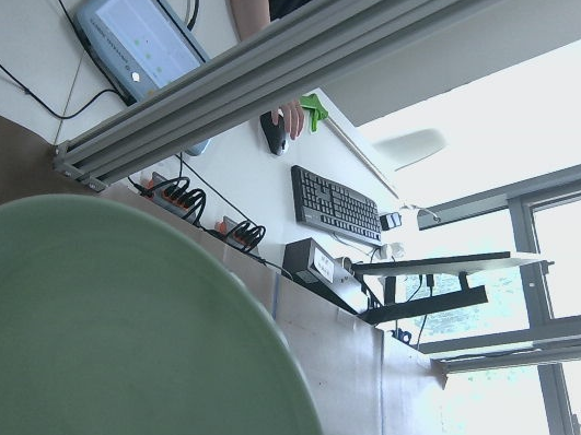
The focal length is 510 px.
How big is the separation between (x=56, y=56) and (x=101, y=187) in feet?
0.71

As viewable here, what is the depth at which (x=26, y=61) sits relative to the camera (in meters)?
0.66

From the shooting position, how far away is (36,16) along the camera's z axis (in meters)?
0.71

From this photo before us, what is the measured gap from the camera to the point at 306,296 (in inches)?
35.29

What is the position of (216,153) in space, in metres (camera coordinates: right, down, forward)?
(-0.134, -0.115, 0.916)

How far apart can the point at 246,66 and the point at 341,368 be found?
632 millimetres

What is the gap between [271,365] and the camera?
0.565ft

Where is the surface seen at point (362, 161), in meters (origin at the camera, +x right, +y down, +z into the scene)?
(0.201, -0.157, 1.417)

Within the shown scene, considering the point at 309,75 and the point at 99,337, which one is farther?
the point at 309,75

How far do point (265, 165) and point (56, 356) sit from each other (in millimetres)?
874

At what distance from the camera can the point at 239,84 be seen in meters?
0.48

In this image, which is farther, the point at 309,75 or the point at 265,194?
the point at 265,194

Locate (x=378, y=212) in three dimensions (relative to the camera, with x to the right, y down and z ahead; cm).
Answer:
(23.6, -1.3, 136.6)

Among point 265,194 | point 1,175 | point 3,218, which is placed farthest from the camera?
point 265,194

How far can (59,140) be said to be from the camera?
2.155ft

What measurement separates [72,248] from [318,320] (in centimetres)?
75.6

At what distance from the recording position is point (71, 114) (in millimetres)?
693

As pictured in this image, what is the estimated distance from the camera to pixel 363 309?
42.02 inches

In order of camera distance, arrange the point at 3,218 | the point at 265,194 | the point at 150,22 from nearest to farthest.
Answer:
the point at 3,218, the point at 150,22, the point at 265,194

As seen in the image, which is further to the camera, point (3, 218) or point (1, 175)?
point (1, 175)

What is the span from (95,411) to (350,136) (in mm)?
1229

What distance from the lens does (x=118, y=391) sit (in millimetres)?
180

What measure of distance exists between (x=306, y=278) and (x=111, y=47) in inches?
20.16
